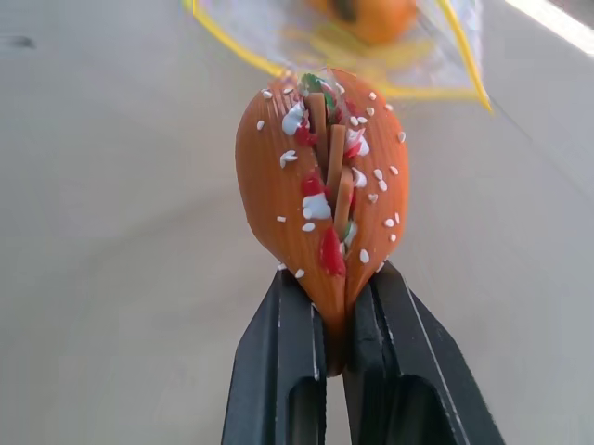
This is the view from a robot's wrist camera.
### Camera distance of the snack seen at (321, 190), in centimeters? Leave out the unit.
7.5

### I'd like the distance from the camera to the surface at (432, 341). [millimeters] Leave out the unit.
63

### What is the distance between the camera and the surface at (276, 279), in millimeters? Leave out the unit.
76

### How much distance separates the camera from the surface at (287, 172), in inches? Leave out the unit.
3.1

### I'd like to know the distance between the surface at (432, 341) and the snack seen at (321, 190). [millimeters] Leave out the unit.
35

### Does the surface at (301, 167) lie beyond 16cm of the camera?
No

